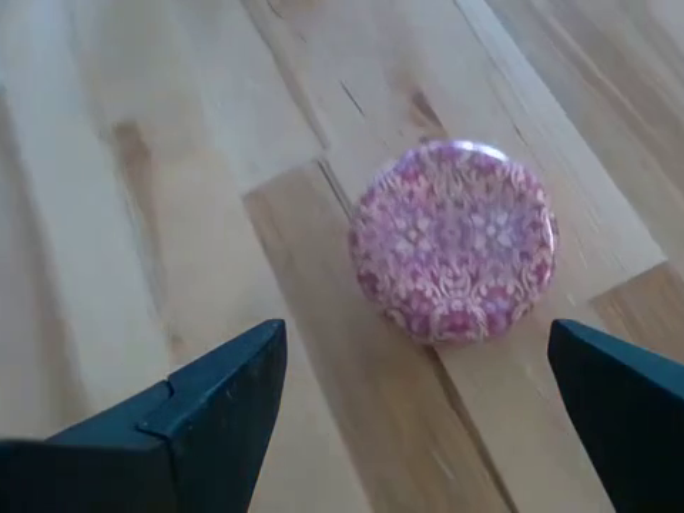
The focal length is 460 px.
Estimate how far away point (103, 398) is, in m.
0.186
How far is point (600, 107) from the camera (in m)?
0.183
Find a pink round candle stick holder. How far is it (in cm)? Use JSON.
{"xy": [453, 240], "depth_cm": 13.6}
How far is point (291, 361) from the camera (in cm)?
17.9
